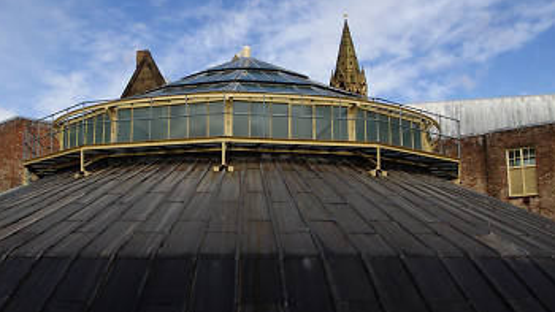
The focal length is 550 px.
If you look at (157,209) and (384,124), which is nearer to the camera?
(157,209)

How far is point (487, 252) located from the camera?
35.1 ft

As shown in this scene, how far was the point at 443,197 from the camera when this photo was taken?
579 inches

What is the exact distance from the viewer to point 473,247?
35.4ft

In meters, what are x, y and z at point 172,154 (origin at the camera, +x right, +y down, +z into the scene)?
(-2.98, -0.05, 15.42)

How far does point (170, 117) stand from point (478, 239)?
8596mm

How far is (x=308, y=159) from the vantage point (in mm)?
15487

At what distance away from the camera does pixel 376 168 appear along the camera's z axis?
612 inches

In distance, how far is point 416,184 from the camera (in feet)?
51.1

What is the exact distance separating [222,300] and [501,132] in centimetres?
3156

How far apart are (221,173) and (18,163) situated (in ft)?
88.9

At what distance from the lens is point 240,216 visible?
11012 mm

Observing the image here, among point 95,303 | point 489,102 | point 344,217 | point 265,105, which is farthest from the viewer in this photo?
point 489,102

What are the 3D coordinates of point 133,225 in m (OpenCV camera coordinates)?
(-2.78, 1.34, 10.64)

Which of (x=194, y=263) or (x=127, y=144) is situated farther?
(x=127, y=144)

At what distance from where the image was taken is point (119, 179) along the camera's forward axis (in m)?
14.1

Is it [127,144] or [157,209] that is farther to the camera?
[127,144]

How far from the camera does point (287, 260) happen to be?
949cm

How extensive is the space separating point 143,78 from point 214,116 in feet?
92.2

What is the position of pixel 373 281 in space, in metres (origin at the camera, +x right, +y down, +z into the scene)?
(1.54, 2.02, 9.23)

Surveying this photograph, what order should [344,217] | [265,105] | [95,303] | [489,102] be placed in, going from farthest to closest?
[489,102] → [265,105] → [344,217] → [95,303]

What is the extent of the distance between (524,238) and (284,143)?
603 centimetres

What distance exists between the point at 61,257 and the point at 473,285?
23.2 feet
